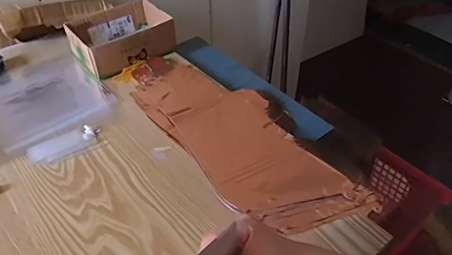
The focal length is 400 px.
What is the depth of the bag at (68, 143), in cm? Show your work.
Edge pixels: (29, 158), (101, 129)
True size: about 12.2 cm
Apparent size = sqrt((101 - 29)^2 + (158 - 129)^2) = 78 px
Depth = focal length * true size / apparent size = 400 * 12.2 / 78 = 62.6 cm
